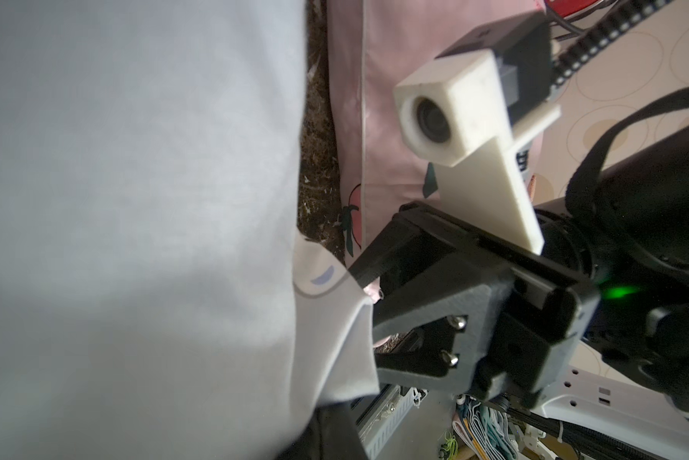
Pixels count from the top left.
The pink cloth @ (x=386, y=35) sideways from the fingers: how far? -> Right: 44 mm.
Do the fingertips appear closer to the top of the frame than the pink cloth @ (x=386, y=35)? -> No.
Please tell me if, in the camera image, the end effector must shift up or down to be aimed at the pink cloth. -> Up.
